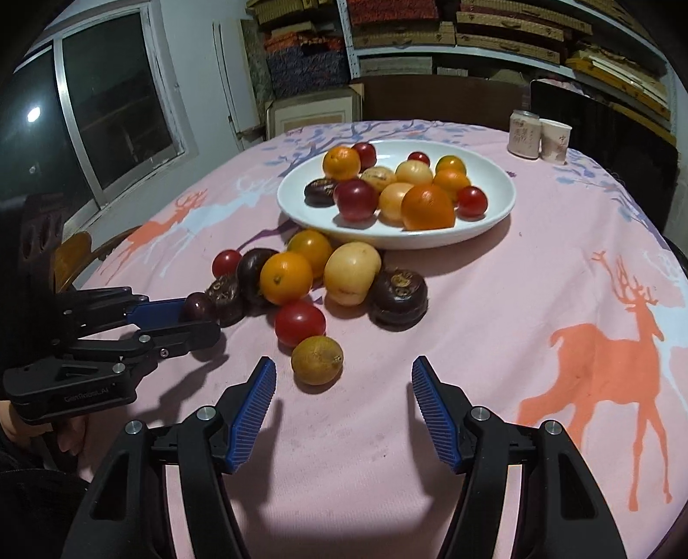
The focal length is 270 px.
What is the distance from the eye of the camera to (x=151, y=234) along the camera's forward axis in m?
0.337

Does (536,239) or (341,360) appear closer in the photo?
(341,360)

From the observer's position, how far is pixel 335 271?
0.165m

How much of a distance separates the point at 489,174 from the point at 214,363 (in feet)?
1.097

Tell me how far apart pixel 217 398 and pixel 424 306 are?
14.4 cm

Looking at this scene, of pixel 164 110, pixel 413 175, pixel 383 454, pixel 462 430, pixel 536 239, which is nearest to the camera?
pixel 462 430

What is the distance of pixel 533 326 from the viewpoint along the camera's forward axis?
0.140 meters

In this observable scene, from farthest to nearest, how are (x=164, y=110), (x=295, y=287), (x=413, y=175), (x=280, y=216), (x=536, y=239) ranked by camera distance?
(x=164, y=110) → (x=280, y=216) → (x=413, y=175) → (x=536, y=239) → (x=295, y=287)

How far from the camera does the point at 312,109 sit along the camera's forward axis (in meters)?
1.292

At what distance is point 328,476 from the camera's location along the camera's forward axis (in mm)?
102

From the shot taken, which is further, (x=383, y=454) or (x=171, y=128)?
(x=171, y=128)

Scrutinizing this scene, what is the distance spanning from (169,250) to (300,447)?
0.960ft

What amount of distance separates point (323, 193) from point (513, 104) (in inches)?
50.36

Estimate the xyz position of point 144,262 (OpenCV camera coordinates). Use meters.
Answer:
(-0.264, -0.026, 0.282)

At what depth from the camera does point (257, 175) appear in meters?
0.421

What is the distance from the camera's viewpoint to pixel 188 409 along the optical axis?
0.446 feet

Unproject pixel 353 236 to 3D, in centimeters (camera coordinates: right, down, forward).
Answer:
(0.7, -3.1, 18.8)

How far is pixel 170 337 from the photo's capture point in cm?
12.3

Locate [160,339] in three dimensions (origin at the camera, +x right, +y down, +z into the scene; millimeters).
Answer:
(-101, 31, 119)

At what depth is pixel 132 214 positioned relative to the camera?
0.951m

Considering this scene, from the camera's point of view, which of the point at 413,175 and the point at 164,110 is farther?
the point at 164,110

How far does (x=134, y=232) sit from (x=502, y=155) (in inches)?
26.41

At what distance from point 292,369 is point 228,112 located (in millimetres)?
1658
